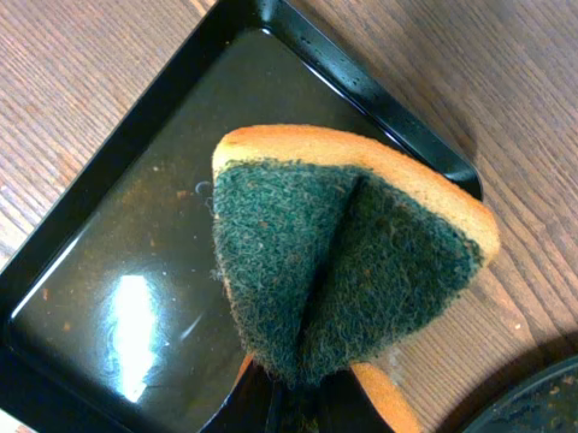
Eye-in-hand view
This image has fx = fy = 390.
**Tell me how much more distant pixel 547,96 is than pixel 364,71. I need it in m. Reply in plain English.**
Around 0.045m, I think.

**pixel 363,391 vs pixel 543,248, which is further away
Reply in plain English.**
The farther one is pixel 543,248.

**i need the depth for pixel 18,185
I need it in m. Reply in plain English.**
About 0.250m from the camera.

